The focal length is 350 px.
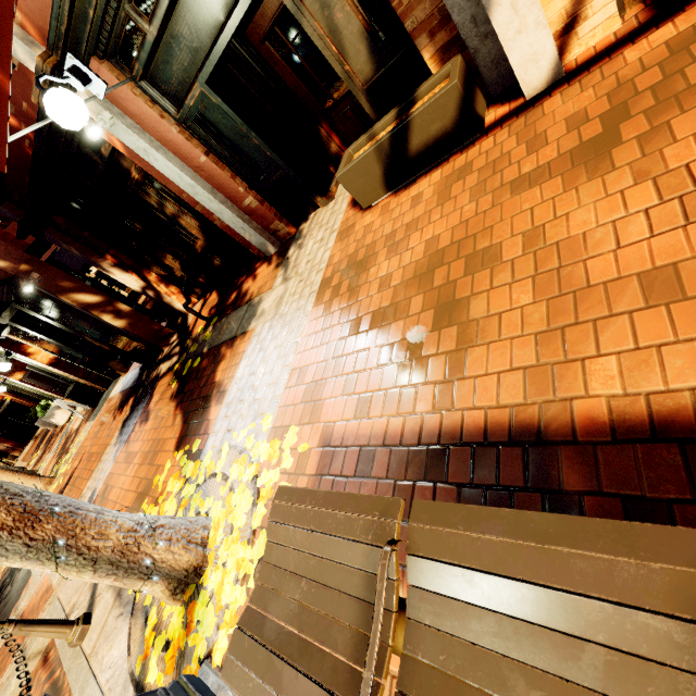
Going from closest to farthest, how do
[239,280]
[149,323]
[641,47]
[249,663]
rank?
[249,663] < [641,47] < [239,280] < [149,323]

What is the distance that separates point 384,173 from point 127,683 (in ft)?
16.4

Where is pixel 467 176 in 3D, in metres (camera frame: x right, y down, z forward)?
(1.03, -1.48, 3.00)

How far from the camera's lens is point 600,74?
249 cm

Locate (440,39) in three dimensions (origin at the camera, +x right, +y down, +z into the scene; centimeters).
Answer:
(86, -286, 323)

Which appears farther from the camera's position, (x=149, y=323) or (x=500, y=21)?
(x=149, y=323)

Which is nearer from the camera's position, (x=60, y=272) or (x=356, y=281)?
(x=356, y=281)

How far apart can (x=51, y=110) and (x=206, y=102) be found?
1.98m

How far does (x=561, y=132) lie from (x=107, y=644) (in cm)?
576

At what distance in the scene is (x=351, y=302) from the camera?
3307 mm

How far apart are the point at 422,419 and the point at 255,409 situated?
204 centimetres

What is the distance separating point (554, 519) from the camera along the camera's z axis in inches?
34.3

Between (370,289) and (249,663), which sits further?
(370,289)

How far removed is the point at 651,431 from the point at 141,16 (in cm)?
566

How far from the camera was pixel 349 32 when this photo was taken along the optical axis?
347 cm

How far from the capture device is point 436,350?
2238 millimetres

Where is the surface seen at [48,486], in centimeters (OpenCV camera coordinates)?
(-852, 394, 990)

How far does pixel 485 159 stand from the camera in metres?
2.95

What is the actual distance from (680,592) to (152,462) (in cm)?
564

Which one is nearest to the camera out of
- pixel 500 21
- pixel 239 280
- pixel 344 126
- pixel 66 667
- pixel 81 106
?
pixel 500 21

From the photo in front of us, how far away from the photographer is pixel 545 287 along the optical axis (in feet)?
6.28

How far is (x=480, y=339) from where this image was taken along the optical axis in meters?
2.04

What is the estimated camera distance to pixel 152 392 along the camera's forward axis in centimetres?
713
